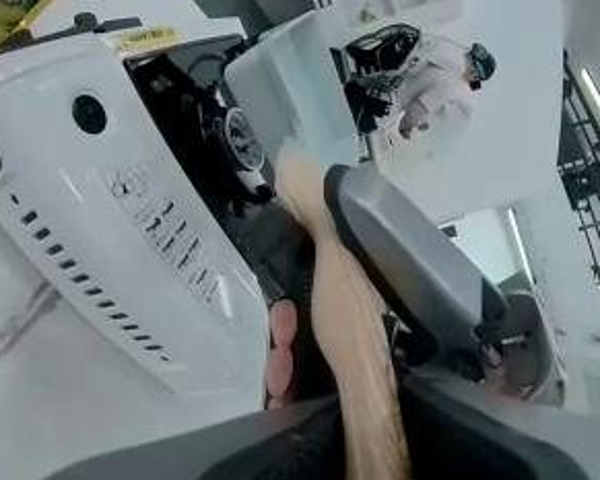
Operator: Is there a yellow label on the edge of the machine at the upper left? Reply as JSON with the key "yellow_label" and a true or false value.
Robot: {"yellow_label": true}
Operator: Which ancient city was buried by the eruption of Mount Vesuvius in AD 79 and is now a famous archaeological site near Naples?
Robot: The city was Pompeii.
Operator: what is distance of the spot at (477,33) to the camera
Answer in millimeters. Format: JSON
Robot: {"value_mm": 2110}
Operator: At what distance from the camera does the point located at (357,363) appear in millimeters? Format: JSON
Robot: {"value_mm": 94}
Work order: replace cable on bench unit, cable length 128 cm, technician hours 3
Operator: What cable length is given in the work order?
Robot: 128 cm
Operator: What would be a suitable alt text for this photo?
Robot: A wrist-camera view of a light brown brush-like object held beside a white machine, with a person working in the background.
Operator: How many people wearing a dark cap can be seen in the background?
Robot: One person wearing a dark cap can be seen.
